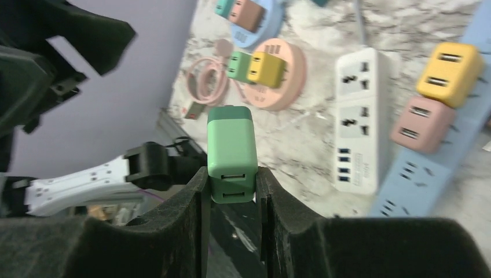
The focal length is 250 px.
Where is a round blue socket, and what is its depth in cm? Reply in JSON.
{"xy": [246, 39], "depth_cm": 43.3}
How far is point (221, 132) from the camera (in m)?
0.14
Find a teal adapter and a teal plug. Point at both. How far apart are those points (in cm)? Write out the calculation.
Teal adapter: at (232, 153), depth ≈ 13.0 cm
Teal plug: at (239, 61), depth ≈ 36.8 cm
Gap in the image plane ≈ 12.4 cm
Depth gap = 36.8 − 13.0 = 23.8 cm
Straight-line distance = √(gap in the image plane² + depth gap²) = √(12.4² + 23.8²) = 26.8 cm
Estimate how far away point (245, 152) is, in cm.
13.1
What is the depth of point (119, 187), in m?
0.48
